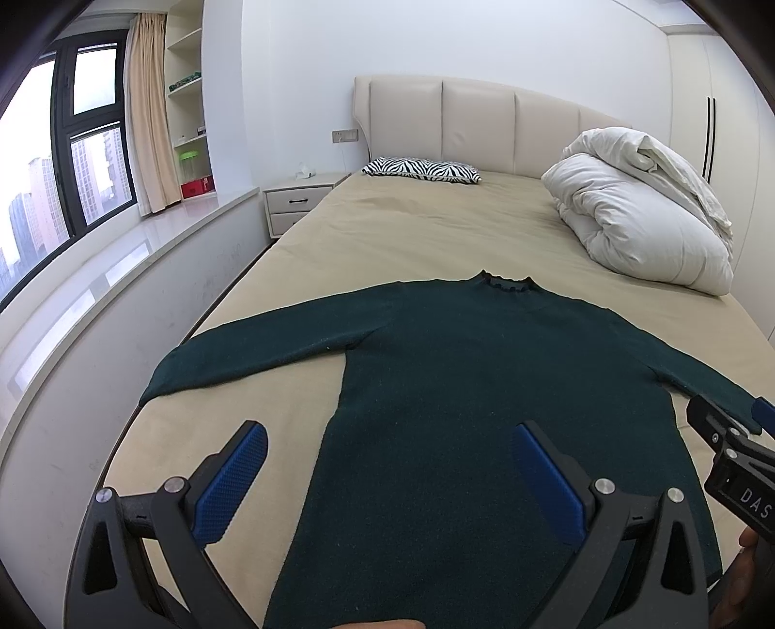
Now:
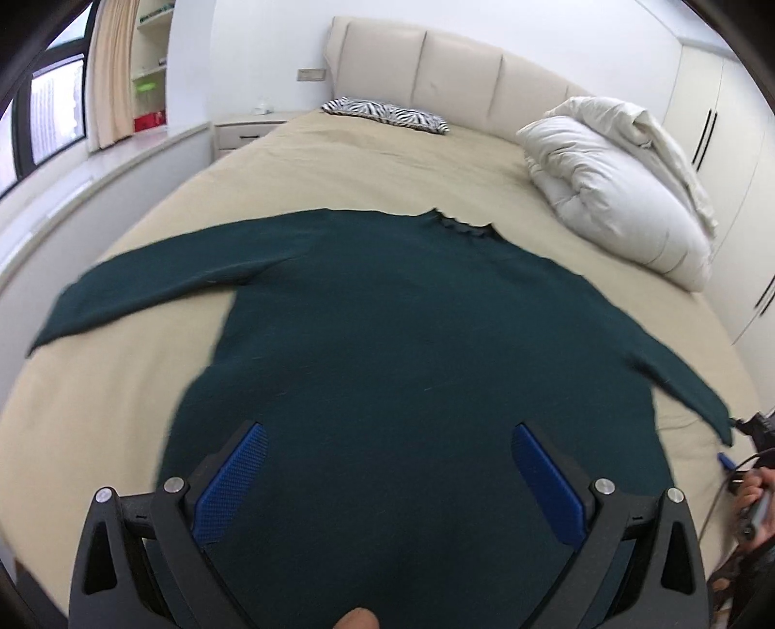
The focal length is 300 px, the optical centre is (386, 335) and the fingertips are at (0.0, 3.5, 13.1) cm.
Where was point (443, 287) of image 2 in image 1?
[496, 339]
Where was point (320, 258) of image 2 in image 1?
[404, 325]
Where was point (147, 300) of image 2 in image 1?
[272, 362]
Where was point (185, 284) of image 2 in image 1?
[305, 350]
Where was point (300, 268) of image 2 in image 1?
[391, 335]
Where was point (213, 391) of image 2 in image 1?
[347, 426]
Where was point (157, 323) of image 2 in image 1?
[286, 380]
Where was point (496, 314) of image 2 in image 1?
[537, 355]
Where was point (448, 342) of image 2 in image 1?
[503, 380]
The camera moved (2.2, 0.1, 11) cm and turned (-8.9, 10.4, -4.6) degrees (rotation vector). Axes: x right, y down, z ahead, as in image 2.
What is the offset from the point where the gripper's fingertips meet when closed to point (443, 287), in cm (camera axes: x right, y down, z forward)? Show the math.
In image 1: (496, 339)
Lens distortion: too large to triangulate
Estimated depth ≈ 30.7 cm
Right of the camera = (x − centre x) × depth / focal length = (443 − 386) × 30.7 / 300 = 5.8 cm
Down from the camera = (y − centre y) × depth / focal length = (287 − 335) × 30.7 / 300 = -4.9 cm
Offset = (right, down, depth) − fingertips = (5.8, -4.9, 30.7) − (0.0, 3.5, 13.1) = (5.8, -8.4, 17.6) cm
Would closing now pinch that exact spot? no
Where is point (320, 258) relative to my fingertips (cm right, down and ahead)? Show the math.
In image 1: (404, 325)
Lens distortion: too large to triangulate
Estimated depth ≈ 29.7 cm
Right of the camera ≈ -6.8 cm
Down from the camera ≈ -7.9 cm
Offset = (right, down, depth) − fingertips = (-6.8, -7.9, 29.7) − (0.0, 3.5, 13.1) = (-6.8, -11.4, 16.6) cm
Would closing now pinch that exact spot? no
